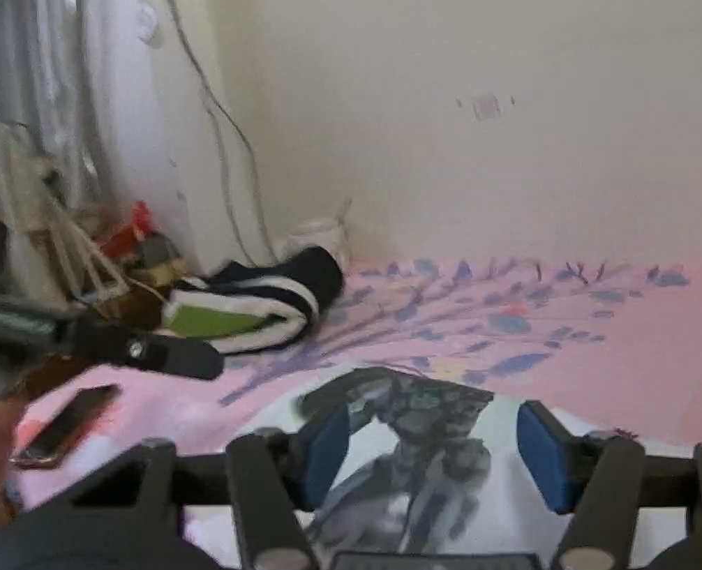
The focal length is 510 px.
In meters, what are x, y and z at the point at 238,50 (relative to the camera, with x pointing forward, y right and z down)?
(0.907, -0.225, -0.437)

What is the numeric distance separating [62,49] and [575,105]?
3.968ft

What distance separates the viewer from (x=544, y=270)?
639mm

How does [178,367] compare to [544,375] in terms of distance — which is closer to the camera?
[178,367]

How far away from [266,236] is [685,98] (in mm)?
800

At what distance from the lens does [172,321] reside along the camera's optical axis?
0.621 meters

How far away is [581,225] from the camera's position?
598 mm

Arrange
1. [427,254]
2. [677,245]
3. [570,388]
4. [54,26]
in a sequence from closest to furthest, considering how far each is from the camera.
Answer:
1. [570,388]
2. [677,245]
3. [427,254]
4. [54,26]

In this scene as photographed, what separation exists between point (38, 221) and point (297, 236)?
499 millimetres

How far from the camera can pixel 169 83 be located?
0.925 metres

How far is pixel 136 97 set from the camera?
0.980 m

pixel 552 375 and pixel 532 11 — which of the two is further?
pixel 532 11

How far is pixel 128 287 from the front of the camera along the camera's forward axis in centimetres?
98.3

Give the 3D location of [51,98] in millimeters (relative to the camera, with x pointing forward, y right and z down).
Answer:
(1174, -818, -484)

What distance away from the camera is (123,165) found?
114.1 cm

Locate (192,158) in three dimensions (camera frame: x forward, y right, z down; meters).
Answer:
(0.975, -0.314, -0.244)

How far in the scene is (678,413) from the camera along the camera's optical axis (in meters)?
0.313

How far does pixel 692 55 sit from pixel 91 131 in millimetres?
1279

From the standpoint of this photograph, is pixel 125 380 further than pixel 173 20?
No

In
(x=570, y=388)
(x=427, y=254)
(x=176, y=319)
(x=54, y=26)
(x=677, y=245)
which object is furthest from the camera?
(x=54, y=26)

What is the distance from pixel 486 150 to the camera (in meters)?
0.649

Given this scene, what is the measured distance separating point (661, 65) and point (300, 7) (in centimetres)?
56.2

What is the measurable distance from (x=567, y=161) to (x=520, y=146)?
2.51 inches
